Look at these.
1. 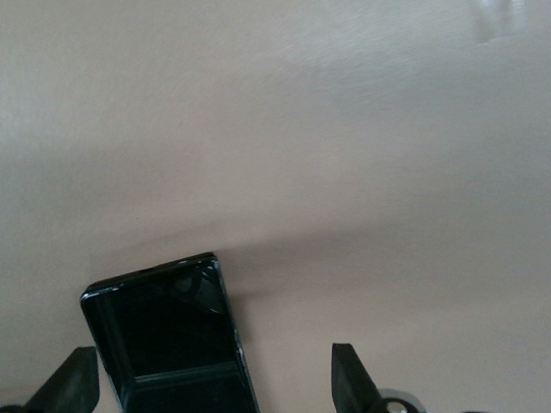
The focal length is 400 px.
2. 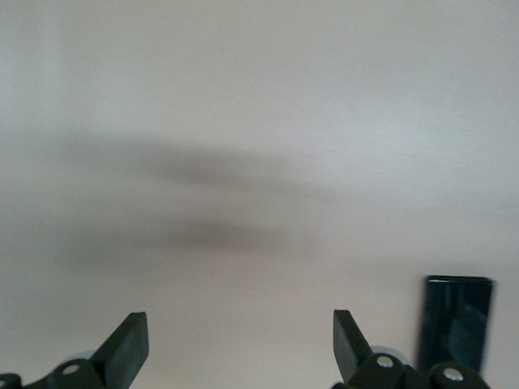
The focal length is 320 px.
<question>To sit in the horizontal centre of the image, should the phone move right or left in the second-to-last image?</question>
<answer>right</answer>
